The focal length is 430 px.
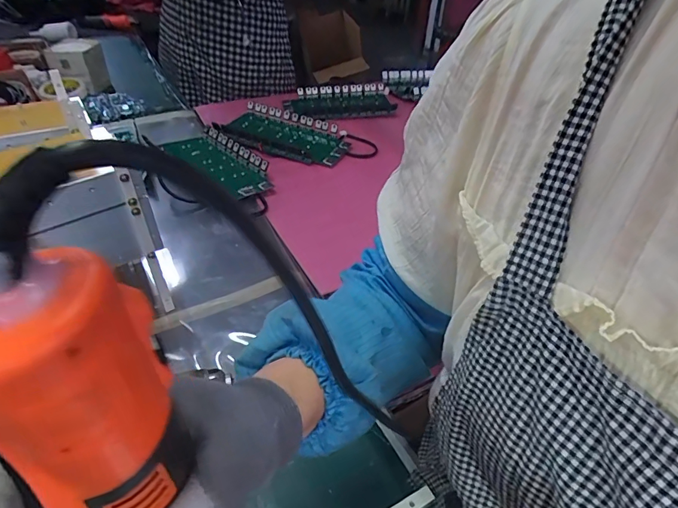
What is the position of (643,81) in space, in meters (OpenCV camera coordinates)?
(0.123, -0.069, 0.174)

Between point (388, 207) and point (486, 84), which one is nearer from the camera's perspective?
point (486, 84)

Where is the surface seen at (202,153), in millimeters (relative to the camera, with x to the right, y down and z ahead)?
(-291, -215, 918)

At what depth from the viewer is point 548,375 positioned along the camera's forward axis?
7.64 inches

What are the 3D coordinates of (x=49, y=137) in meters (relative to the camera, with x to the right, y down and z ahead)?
(-0.354, -0.143, 0.527)

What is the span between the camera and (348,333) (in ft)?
0.986

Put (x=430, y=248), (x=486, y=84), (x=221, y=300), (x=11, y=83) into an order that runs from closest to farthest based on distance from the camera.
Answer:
(x=486, y=84)
(x=430, y=248)
(x=221, y=300)
(x=11, y=83)

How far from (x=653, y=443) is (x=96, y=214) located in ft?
1.657

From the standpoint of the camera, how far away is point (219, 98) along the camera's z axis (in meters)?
1.244

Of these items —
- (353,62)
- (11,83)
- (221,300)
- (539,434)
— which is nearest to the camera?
(539,434)

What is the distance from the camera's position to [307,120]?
1.048 meters

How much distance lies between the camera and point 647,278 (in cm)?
16.6

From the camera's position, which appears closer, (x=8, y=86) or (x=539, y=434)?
(x=539, y=434)

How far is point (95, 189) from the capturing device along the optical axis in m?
0.449

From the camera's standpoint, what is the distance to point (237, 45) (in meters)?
1.179

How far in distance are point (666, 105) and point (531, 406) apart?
0.137 metres

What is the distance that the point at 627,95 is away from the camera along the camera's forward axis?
17.8 centimetres

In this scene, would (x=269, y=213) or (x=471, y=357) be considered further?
(x=269, y=213)

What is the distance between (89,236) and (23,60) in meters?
1.098

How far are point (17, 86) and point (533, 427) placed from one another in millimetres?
1354

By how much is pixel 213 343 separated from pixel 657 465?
1.639ft

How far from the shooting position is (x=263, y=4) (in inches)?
46.75

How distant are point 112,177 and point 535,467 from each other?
45.1 cm
